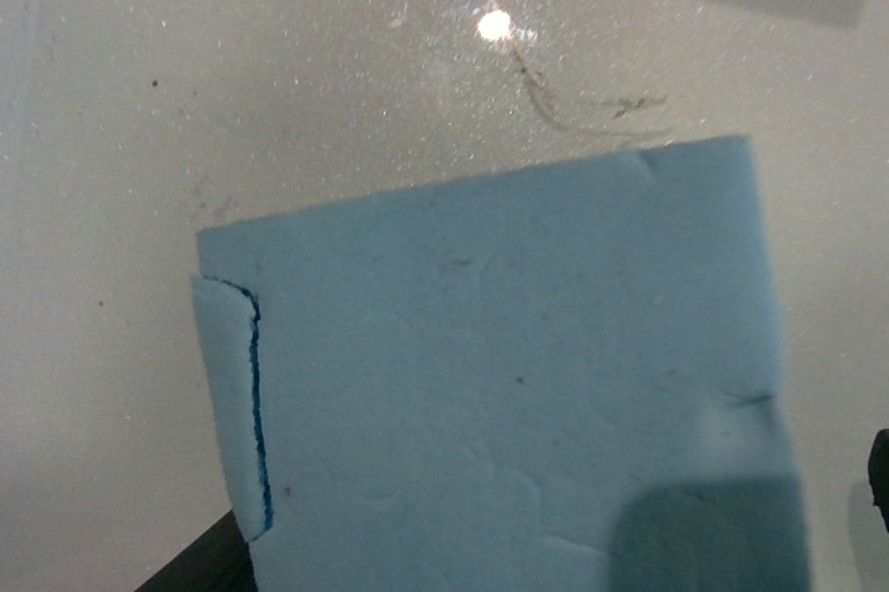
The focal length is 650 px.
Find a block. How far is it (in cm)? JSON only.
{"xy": [502, 447], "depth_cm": 6.4}
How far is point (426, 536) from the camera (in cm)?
6.5
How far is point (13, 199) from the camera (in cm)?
14.3
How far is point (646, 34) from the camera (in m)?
0.127
